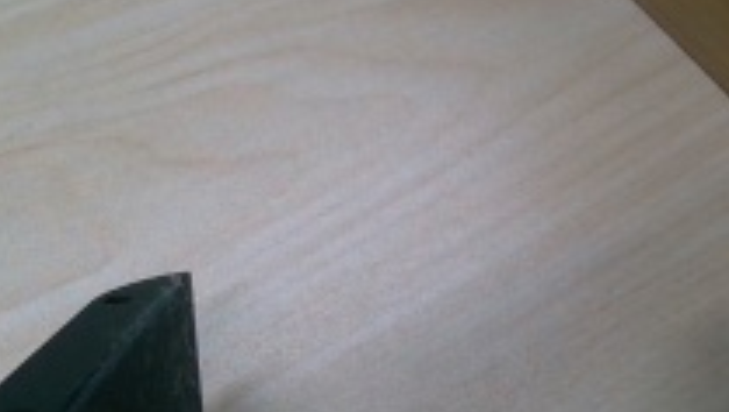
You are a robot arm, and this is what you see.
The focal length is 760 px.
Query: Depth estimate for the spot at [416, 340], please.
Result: Roughly 4.2 in
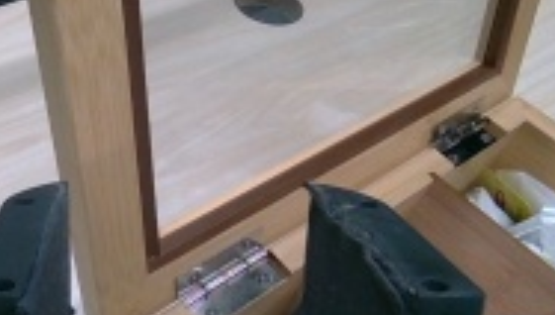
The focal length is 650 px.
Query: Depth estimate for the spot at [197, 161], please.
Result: Roughly 7.7 in
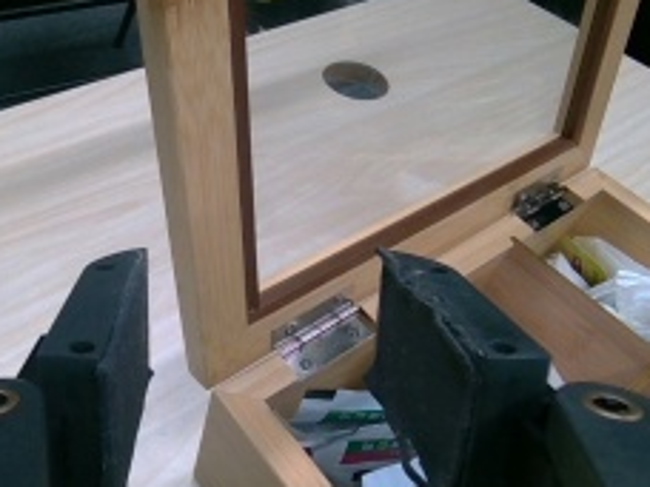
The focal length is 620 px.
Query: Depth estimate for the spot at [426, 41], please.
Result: Roughly 8.4 in
